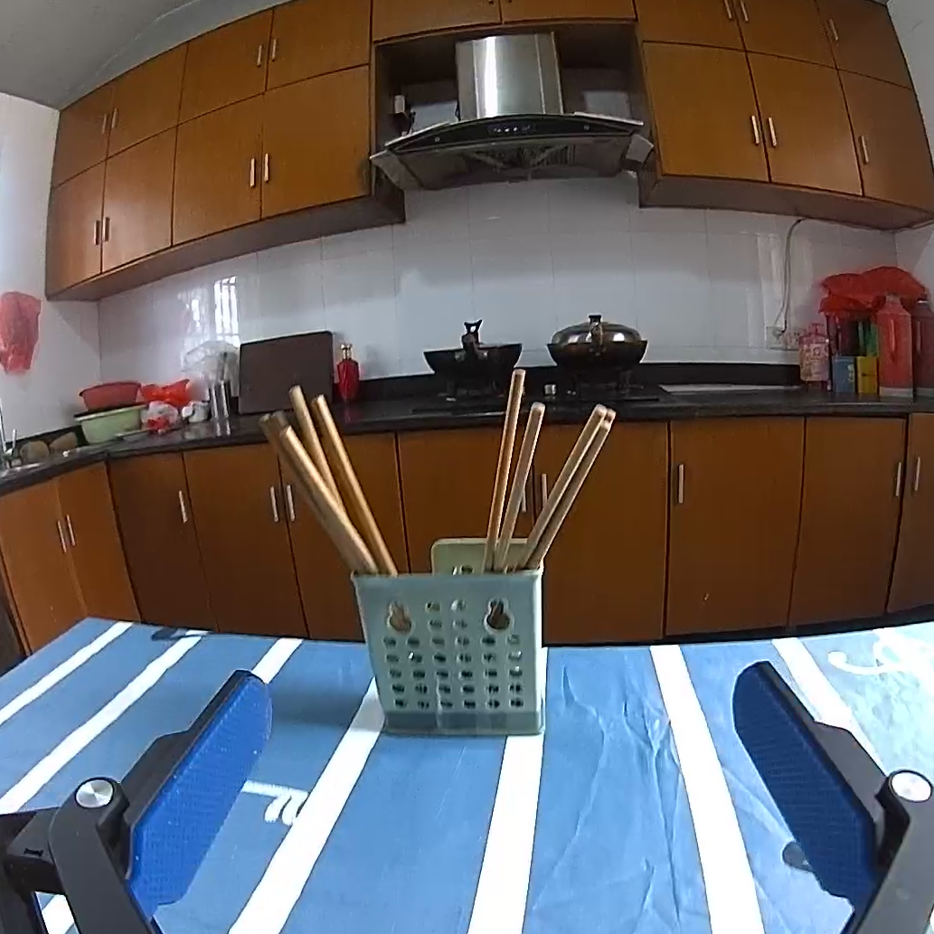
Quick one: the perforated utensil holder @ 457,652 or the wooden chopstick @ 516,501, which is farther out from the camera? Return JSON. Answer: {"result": "perforated utensil holder"}
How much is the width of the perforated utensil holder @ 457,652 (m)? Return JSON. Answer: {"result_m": 0.126}
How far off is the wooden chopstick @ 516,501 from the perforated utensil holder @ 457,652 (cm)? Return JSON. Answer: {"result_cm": 12.7}
